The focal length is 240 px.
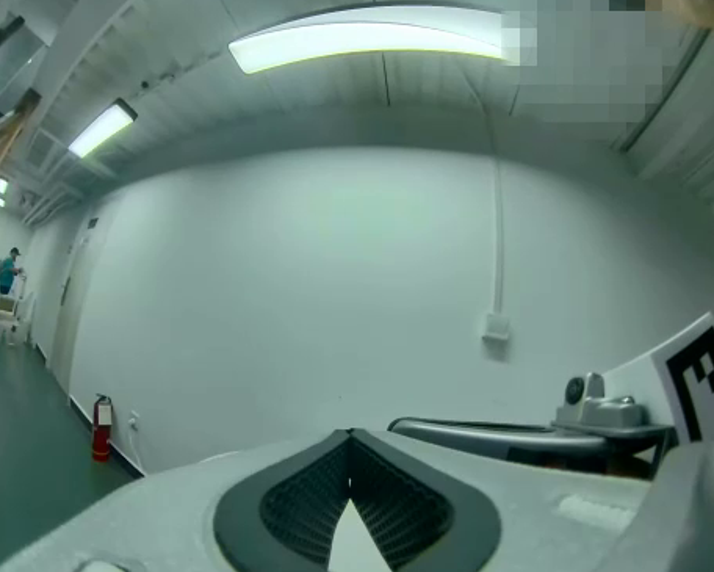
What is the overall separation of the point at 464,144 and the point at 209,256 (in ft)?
4.99

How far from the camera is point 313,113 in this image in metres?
1.44

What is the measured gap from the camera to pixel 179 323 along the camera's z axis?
112.7 centimetres

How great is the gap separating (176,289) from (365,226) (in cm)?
114.7

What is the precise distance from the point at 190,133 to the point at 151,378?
203.7 cm

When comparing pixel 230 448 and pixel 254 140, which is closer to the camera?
pixel 230 448

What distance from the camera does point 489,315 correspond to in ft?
2.66

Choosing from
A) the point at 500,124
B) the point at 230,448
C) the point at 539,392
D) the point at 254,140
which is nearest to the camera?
the point at 539,392

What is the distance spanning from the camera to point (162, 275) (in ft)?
4.17

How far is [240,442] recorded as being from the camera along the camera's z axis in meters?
0.86

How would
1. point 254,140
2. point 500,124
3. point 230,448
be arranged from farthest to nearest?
point 254,140 > point 500,124 > point 230,448

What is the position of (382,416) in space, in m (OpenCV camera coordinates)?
(0.099, 0.490, 0.805)

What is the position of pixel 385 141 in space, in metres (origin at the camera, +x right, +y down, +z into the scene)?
(0.158, -0.805, 1.231)

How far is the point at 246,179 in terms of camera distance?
135.1 centimetres

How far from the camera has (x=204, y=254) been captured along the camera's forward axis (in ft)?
4.04

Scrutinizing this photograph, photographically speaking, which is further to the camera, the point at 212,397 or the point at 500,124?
the point at 500,124

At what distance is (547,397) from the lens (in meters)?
0.71

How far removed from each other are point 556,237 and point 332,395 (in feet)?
3.98

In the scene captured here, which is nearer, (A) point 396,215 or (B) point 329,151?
(A) point 396,215

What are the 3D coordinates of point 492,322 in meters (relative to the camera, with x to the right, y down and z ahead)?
(0.503, 0.124, 0.798)

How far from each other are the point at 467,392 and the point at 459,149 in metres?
1.18

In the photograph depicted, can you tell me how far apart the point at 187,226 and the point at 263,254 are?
2.342ft

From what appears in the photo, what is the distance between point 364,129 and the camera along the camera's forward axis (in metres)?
1.30
